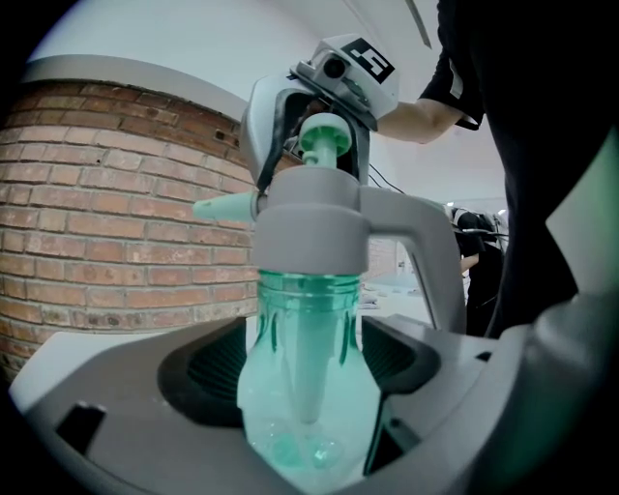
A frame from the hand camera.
more distant: the spray bottle at pixel column 310, row 318 or the surface at column 402, row 314 - the surface at column 402, row 314
viewer distance to the surface at column 225, row 292 - 422 mm
farther of the surface at column 429, row 165 and the surface at column 233, row 138 - the surface at column 429, row 165
nearer to lens (the surface at column 177, row 244 / the surface at column 376, row 331) - the surface at column 376, row 331
viewer distance to the surface at column 389, row 178 - 1876 mm
line length the spray bottle at pixel column 310, row 318 to the surface at column 177, row 244 - 447 mm
